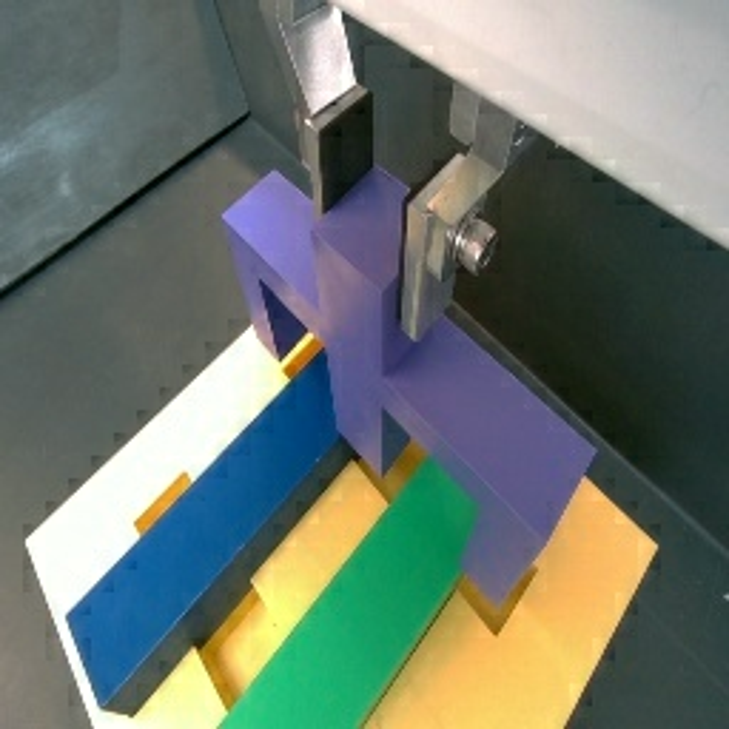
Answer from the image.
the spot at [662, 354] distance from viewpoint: 24.5 centimeters
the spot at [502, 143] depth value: 10.2 centimeters
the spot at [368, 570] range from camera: 18.5 centimeters
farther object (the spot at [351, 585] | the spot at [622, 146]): the spot at [351, 585]
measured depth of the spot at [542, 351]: 30.6 centimeters
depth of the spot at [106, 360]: 35.0 centimeters
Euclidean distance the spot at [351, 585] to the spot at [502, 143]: 13.9 centimeters
